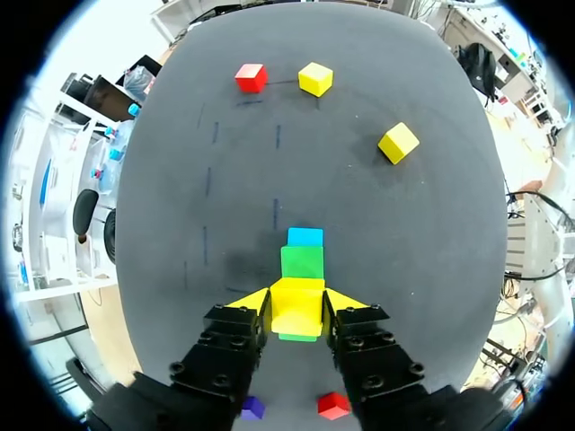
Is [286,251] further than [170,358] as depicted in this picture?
No

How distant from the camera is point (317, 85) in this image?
0.586ft

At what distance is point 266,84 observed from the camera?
0.685ft

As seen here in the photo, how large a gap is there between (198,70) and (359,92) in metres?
0.281

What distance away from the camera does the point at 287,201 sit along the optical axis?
0.639 ft

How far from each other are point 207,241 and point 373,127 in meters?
0.235

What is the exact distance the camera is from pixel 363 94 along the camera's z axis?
19.7 centimetres

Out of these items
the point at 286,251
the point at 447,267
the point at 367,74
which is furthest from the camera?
the point at 367,74

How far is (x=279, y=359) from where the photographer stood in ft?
0.600

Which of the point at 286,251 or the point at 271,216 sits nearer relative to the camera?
the point at 286,251

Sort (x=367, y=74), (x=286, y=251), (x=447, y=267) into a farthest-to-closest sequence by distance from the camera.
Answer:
1. (x=367, y=74)
2. (x=447, y=267)
3. (x=286, y=251)

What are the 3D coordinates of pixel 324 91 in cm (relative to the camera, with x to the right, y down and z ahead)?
(3.6, -16.2, 19.6)

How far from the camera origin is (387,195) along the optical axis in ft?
0.612

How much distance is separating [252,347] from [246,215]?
0.152 metres

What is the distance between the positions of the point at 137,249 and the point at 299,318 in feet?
0.874

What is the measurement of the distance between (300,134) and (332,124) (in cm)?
4.0

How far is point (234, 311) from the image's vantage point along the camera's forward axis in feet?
0.246

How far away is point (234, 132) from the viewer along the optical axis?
0.206 metres

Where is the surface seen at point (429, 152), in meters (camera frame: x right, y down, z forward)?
(0.168, -0.085, 0.185)

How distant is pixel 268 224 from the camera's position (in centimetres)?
19.5

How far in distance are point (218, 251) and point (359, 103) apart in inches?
9.72

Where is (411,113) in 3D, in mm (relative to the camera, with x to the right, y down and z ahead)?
(155, -143, 190)
